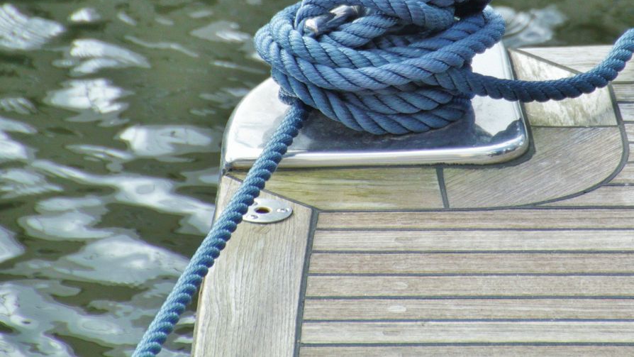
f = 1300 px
which farther the deck plank seen at (x=359, y=187) or the point at (x=172, y=82): point at (x=172, y=82)
which farther the point at (x=106, y=77) or the point at (x=471, y=196): point at (x=106, y=77)
range to the point at (x=32, y=195) (meters): 1.4
